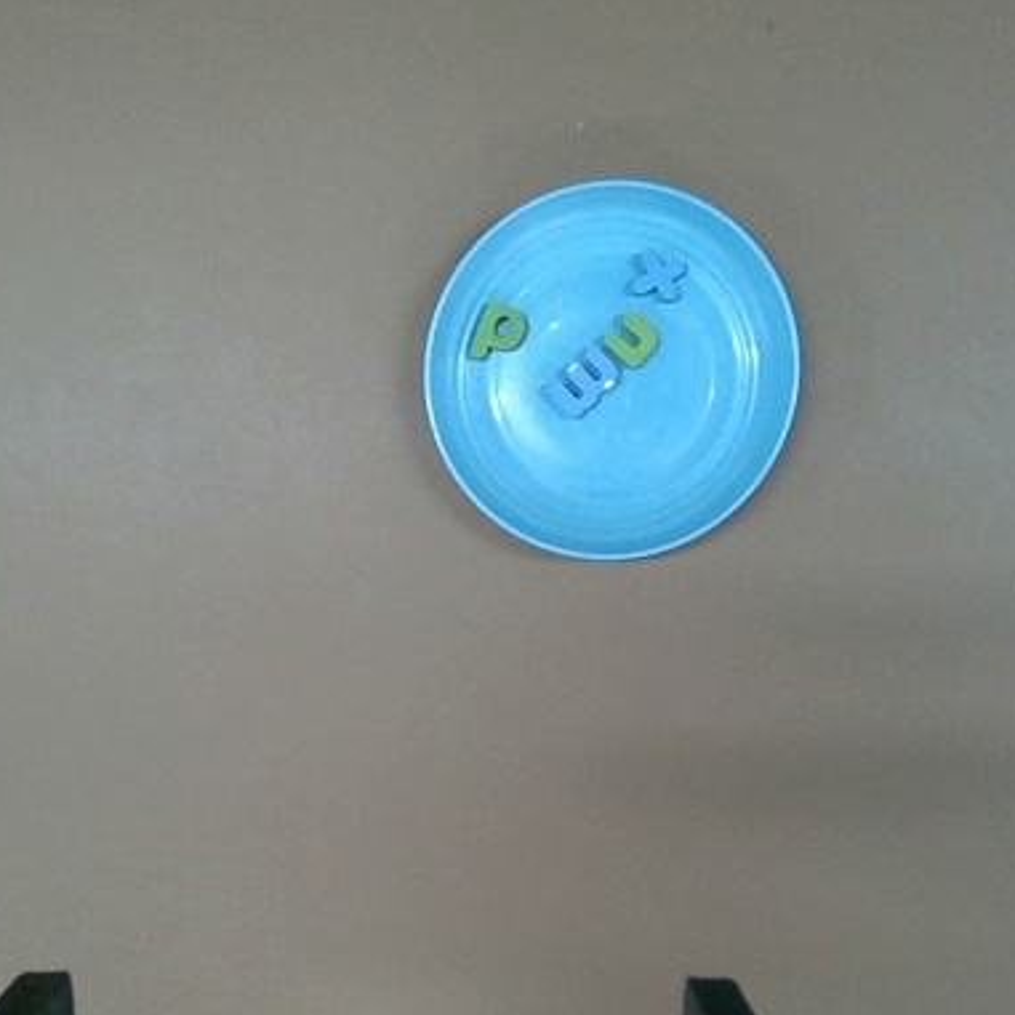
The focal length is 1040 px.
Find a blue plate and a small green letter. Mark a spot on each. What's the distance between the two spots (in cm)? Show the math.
Blue plate: at (614, 347), depth ~ 56.9 cm
Small green letter: at (502, 326), depth ~ 57.2 cm
Offset across the image ~ 6.3 cm
Depth offset = 57.2 - 56.9 = 0.3 cm
Distance = sqrt(offset across the image**2 + depth offset**2) = sqrt(6.3**2 + 0.3**2) = 6.3 cm
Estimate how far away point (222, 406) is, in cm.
59.9
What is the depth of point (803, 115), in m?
0.553
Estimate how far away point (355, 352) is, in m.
0.589
